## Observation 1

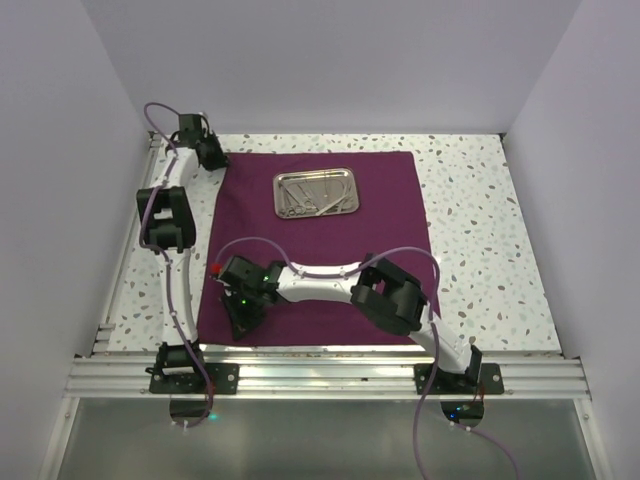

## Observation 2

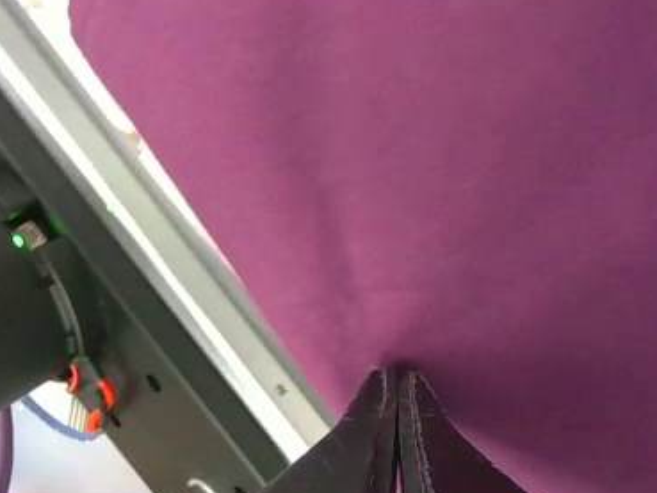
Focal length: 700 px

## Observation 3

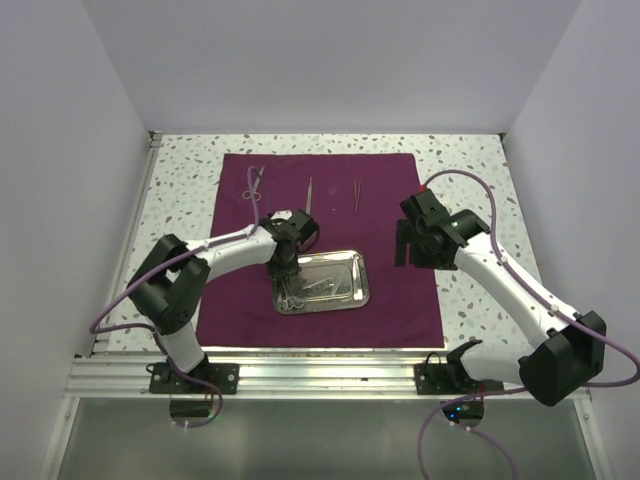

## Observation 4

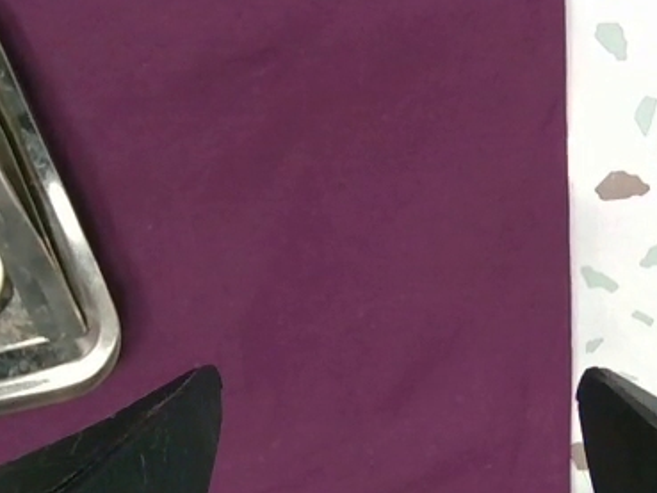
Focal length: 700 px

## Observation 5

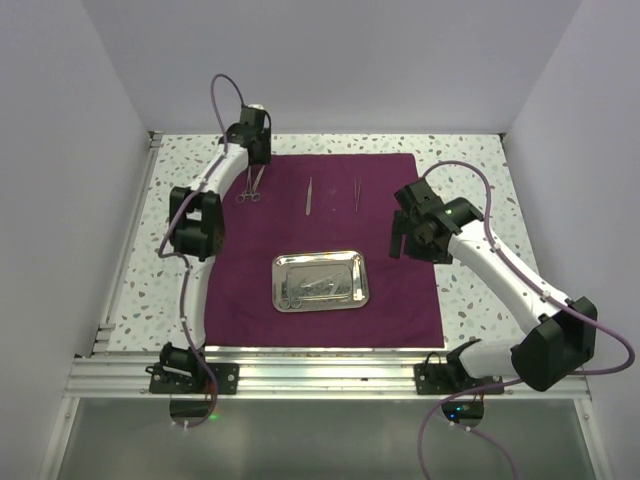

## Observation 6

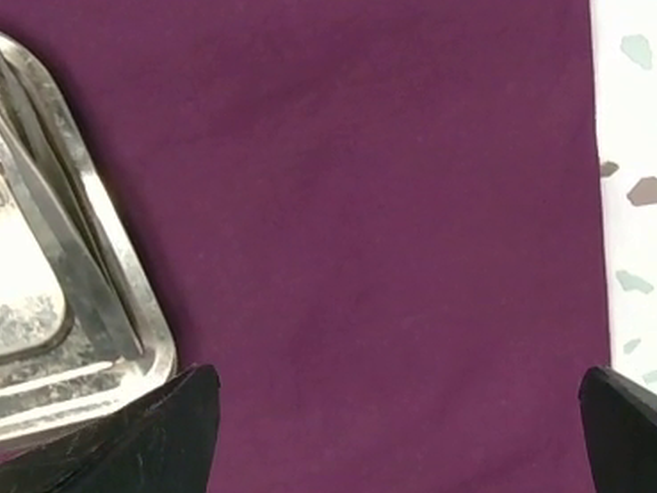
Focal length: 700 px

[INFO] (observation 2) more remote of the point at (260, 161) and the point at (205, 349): The point at (205, 349)
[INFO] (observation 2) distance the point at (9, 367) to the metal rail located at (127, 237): 2 inches
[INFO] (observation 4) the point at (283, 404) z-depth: 12 inches
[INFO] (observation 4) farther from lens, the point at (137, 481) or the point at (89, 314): The point at (89, 314)
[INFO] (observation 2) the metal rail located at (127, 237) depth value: 7 inches
